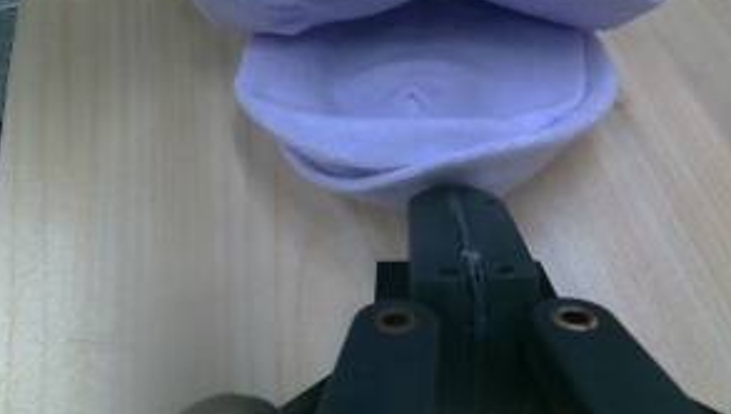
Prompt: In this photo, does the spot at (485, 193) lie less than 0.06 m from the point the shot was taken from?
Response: No.

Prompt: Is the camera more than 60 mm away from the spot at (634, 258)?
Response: Yes.

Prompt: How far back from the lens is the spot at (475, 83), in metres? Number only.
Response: 0.116

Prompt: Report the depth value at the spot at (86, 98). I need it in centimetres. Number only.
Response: 14.8

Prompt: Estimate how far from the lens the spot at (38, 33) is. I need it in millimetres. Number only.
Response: 162

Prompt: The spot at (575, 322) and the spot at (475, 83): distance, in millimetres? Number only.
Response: 65

